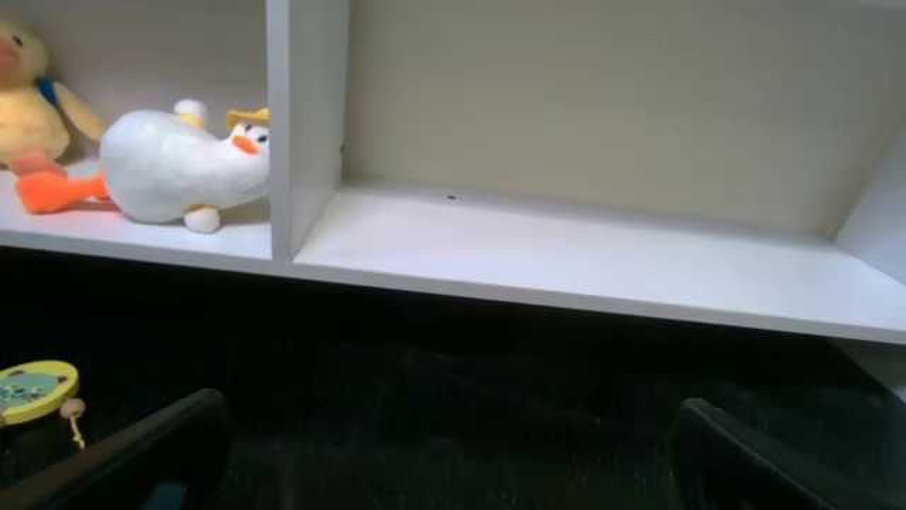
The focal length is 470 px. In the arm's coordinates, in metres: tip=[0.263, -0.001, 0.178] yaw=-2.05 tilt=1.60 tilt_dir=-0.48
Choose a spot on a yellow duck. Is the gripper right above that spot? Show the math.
Yellow duck: at (26, 92)
Going straight down, the gripper lands: below the image
Offset right in the image ≈ -0.336 m
Offset up in the image ≈ 0.296 m
Image right, in the arm's axes = (cos(yaw), sin(yaw)) = (cos(-2.05), sin(-2.05)) = (-0.461, -0.887)
Image up, in the arm's axes = (-sin(yaw), cos(yaw)) = (0.887, -0.461)
Move = offset right · image right + offset up · image up = -0.336 · (-0.461, -0.887) + 0.296 · (0.887, -0.461) = (0.417, 0.162) m
Target = tip + move = (0.263, -0.001) + (0.417, 0.162) = (0.680, 0.161) m
Distance to move = √(0.417² + 0.162²) = 0.447 m
Lined up (within 0.02 m)? 0.447 ≥ 0.02, so no
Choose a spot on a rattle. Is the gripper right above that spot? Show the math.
Rattle: at (34, 390)
Going straight down, the gripper lands: below the image
Offset right in the image ≈ -0.241 m
Offset up in the image ≈ 0.135 m
Image right, in the arm's axes = (cos(yaw), sin(yaw)) = (cos(-2.05), sin(-2.05)) = (-0.461, -0.887)
Image up, in the arm's axes = (-sin(yaw), cos(yaw)) = (0.887, -0.461)
Move = offset right · image right + offset up · image up = -0.241 · (-0.461, -0.887) + 0.135 · (0.887, -0.461) = (0.231, 0.152) m
Target = tip + move = (0.263, -0.001) + (0.231, 0.152) = (0.494, 0.151) m
Distance to move = √(0.231² + 0.152²) = 0.277 m
Lined up (within 0.02 m)? 0.277 ≥ 0.02, so no
